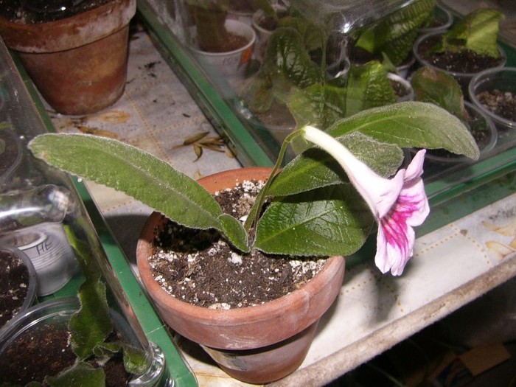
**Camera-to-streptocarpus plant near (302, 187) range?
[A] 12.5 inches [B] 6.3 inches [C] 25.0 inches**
A

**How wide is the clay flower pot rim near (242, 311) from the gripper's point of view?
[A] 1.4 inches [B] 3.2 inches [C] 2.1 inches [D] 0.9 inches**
B

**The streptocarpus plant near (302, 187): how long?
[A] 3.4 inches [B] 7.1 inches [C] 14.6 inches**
B

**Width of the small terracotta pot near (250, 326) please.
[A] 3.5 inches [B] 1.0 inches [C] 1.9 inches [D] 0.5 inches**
A

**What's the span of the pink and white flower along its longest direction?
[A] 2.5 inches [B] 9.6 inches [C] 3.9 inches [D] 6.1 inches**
A

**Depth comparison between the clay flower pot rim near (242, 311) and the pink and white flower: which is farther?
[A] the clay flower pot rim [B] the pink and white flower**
A

